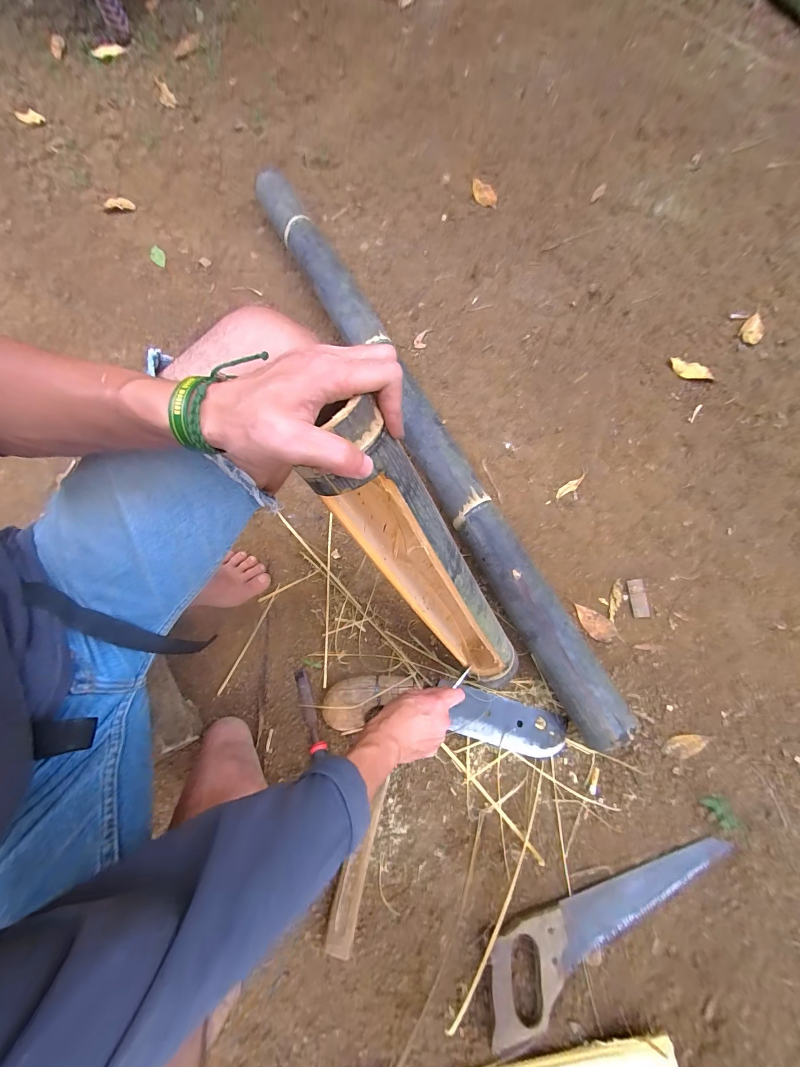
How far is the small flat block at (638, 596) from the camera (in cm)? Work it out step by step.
Edge pixels: (633, 579), (642, 619)
Actual span ≈ 7.2 cm
Apparent span = √((642 - 633)² + (619 - 579)²) = 41 px
Focal length ≈ 360 px
Depth = focal length · actual span / apparent span = 360 · 7.2 / 41 = 63.2 cm
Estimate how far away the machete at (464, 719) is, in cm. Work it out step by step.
Edge pixels: (324, 699), (565, 731)
Actual span ≈ 38.1 cm
Apparent span = √((565 - 324)² + (731 - 699)²) = 243 px
Depth = focal length · actual span / apparent span = 360 · 38.1 / 243 = 56.4 cm
